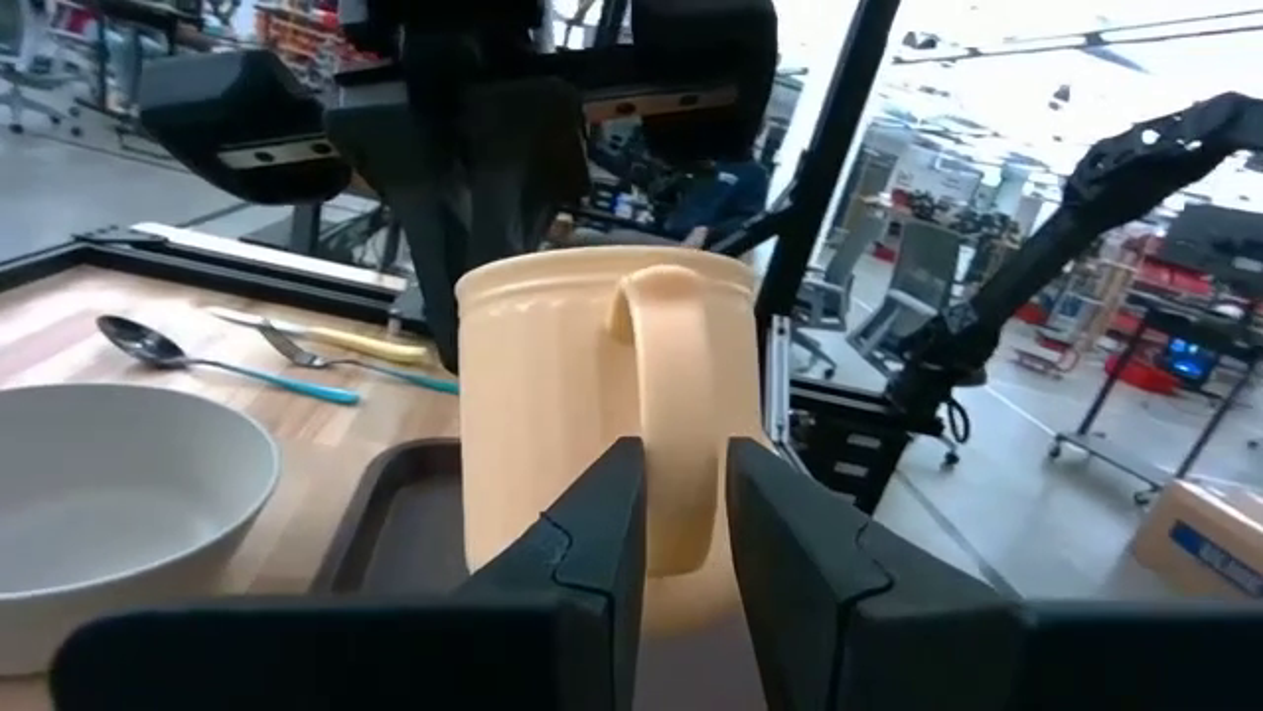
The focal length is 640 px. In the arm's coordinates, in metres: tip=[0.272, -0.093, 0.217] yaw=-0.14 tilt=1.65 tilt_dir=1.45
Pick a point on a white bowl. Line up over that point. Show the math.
White bowl: pixel (119, 492)
Spot straight below the gripper: (694, 471)
Error right in the image ≈ -0.259 m
Error up in the image ≈ 0.227 m, ignoring height (the point only appears below the landing spot because of the viewpoint)
Image right, in the arm's axes = (cos(yaw), sin(yaw)) = (cos(-0.14), sin(-0.14)) = (0.990, -0.140)
Image up, in the arm's axes = (-sin(yaw), cos(yaw)) = (0.140, 0.990)
Move = error right × image right + error up × image up = -0.259 × (0.990, -0.140) + 0.227 × (0.140, 0.990) = (-0.225, 0.261) m
Goal = tip + move = (0.272, -0.093) + (-0.225, 0.261) = (0.047, 0.168) m
Length of the move = √((-0.225)² + 0.261²) = 0.345 m
Lined up already (within 0.02 m)? 0.345 ≥ 0.02, so no
